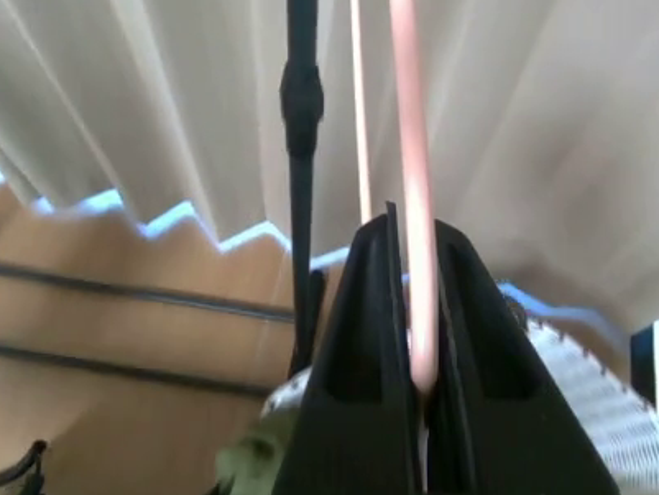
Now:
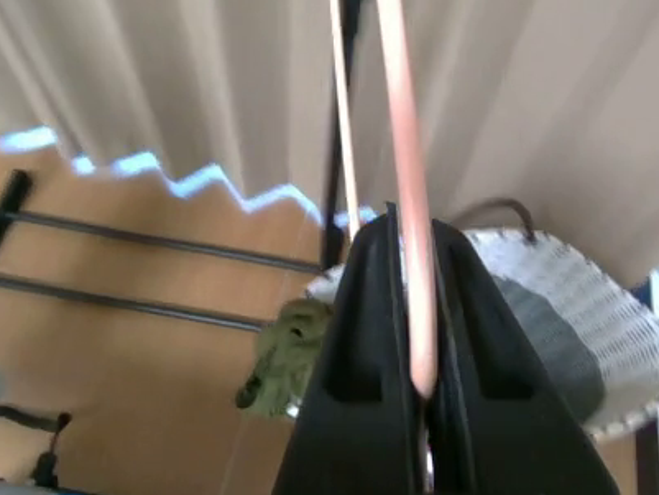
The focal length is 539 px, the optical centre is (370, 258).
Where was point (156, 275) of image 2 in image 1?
[125, 330]
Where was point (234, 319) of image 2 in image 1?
[209, 377]
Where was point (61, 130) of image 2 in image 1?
[9, 168]
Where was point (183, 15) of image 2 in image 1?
[133, 69]
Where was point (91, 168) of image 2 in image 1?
[50, 210]
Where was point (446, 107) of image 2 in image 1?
[433, 158]
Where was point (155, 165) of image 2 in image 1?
[119, 204]
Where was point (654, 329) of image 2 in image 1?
[658, 430]
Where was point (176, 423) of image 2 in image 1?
[149, 494]
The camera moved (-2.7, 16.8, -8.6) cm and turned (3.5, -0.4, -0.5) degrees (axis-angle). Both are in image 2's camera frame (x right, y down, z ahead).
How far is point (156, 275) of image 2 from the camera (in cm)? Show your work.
In image 1: (125, 330)
Lens distortion: small
Without the rotation = (125, 330) rotated by (-3.5, 0.4, 0.5) degrees = (126, 361)
Disparity in y = 361 - 275 = 86 px
Pixels from centre = 361 - 258 = 103 px
Depth = (focal length × move down - pixels from centre × move ahead) / disparity = (539 × 16.8 - 103 × (-8.6)) / 86 = (9055.2 - (-885.8)) / 86 = 9941 / 86 = 115.6 cm
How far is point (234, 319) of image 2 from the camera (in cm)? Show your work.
In image 1: (209, 377)
Lens distortion: small
Without the rotation = (209, 377) rotated by (-3.5, 0.4, 0.5) degrees = (209, 410)
Disparity in y = 410 - 319 = 91 px
Pixels from centre = 410 - 258 = 152 px
Depth = (focal length × move down - pixels from centre × move ahead) / disparity = (539 × 16.8 - 152 × (-8.6)) / 91 = (9055.2 - (-1307.2)) / 91 = 10362.4 / 91 = 113.9 cm
